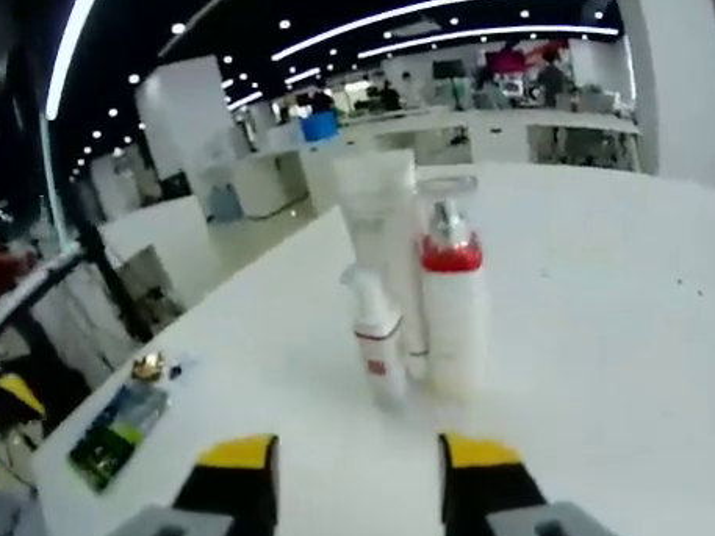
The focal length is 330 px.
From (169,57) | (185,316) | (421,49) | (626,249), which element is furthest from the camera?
(421,49)

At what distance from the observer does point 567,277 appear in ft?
1.114

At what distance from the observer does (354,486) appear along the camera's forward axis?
0.634 feet

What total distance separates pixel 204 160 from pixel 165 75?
1445 millimetres

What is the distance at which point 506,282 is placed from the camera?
365mm

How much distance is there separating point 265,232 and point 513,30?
5.284 meters

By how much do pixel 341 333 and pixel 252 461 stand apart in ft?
0.884

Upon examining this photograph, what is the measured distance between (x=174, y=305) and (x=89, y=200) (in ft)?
11.491

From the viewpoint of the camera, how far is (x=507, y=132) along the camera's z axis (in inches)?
72.41

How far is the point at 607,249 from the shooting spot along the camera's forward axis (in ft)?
1.205

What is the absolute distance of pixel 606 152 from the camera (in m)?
2.235

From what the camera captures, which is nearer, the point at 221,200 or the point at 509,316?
the point at 509,316

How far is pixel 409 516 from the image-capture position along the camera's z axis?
6.47 inches

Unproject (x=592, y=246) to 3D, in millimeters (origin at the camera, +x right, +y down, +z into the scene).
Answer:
(338, -38, 385)

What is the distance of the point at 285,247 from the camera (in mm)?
628

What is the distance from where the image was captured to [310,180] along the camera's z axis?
308.0cm

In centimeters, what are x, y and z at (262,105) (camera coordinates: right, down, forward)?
(-158.4, -275.2, 486.2)

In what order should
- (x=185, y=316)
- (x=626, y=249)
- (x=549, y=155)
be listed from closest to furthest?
(x=626, y=249), (x=185, y=316), (x=549, y=155)

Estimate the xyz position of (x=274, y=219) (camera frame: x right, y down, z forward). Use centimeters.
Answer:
(-94.0, -56.0, 363.0)

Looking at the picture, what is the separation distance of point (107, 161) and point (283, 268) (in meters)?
5.052

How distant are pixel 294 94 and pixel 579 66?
16.318ft

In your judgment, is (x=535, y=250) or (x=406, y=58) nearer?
(x=535, y=250)

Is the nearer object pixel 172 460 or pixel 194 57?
pixel 172 460
